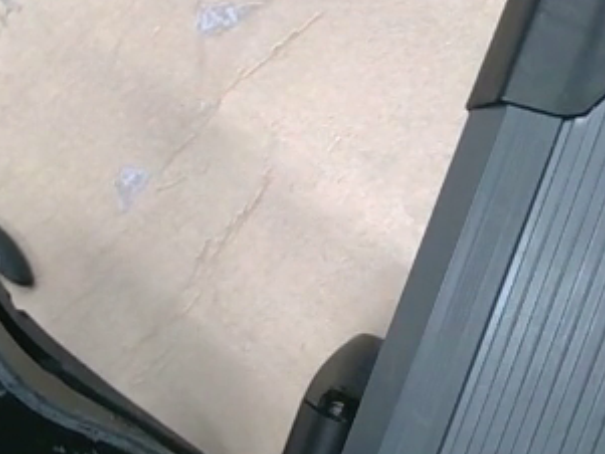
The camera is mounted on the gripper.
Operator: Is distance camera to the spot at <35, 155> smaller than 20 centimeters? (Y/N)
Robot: N.
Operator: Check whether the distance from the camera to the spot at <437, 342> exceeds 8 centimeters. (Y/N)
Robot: Y.
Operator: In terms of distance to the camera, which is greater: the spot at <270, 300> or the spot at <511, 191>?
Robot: The spot at <270, 300>.
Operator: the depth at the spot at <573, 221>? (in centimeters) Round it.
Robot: About 15 centimeters.
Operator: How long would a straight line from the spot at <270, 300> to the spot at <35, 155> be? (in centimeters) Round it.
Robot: About 13 centimeters.
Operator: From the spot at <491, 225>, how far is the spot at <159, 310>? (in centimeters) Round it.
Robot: About 18 centimeters.
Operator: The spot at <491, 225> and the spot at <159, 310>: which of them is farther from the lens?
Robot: The spot at <159, 310>.
